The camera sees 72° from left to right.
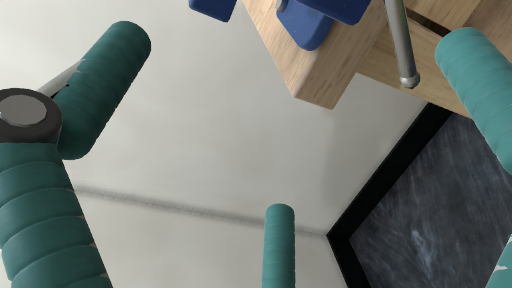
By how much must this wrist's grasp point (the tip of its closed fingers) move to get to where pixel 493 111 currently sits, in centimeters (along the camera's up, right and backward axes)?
(-0.3, 4.2, 5.1)

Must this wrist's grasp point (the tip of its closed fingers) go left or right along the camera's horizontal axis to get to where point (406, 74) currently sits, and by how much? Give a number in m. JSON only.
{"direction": "right", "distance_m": 0.081}

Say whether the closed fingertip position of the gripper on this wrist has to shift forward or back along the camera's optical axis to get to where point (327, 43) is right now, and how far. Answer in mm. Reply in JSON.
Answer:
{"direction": "forward", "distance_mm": 189}

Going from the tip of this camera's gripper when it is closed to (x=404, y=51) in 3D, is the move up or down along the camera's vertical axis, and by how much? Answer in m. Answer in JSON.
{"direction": "up", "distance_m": 0.043}

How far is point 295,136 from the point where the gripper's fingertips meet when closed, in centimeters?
105.1

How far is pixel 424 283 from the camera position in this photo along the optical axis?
3.772 feet

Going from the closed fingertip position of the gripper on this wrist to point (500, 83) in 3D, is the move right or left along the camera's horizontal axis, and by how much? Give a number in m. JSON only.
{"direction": "right", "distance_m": 0.045}

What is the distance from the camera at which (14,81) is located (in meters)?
0.915

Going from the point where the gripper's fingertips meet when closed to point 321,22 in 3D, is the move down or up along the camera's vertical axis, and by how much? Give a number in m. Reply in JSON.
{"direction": "up", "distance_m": 0.093}

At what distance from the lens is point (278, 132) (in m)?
1.152

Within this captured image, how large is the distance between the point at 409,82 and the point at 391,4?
52 millimetres

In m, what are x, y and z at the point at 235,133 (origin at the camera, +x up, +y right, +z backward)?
(0.034, -0.066, -1.126)

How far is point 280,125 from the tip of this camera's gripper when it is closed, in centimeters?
101.2

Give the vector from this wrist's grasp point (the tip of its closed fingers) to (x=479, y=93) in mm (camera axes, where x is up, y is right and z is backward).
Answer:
(1, 42, 46)

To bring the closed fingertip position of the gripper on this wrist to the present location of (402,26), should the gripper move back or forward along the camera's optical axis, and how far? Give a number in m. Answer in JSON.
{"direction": "forward", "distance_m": 0.065}

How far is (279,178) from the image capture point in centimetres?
127.2

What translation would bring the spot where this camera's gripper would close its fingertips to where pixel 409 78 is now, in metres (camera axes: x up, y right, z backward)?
(0.030, 0.083, -0.087)

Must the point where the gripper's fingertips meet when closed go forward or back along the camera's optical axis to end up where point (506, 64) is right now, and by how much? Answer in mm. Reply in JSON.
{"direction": "back", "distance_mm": 44}
